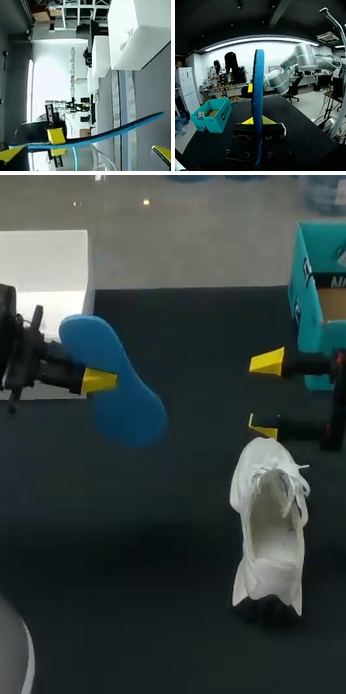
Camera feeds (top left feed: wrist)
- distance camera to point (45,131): 0.3 m.
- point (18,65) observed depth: 4.8 m.
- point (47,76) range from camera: 4.9 m.
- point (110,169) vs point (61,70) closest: Point (110,169).
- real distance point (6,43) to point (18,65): 0.9 m.
